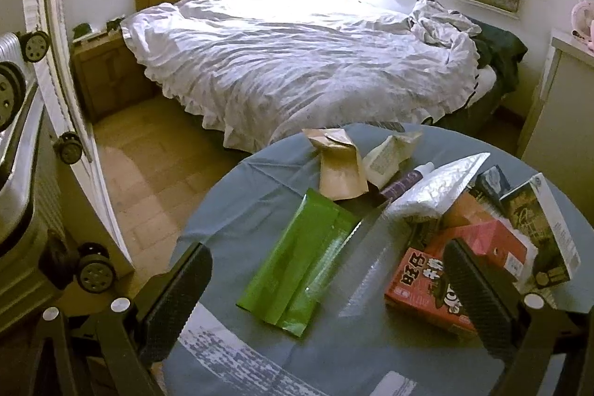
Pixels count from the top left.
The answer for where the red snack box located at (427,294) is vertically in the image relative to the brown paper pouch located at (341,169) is down.
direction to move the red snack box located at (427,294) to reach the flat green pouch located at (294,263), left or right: left
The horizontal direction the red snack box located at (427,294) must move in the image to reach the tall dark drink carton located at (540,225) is right.
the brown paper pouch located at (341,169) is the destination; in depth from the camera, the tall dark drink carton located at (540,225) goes farther
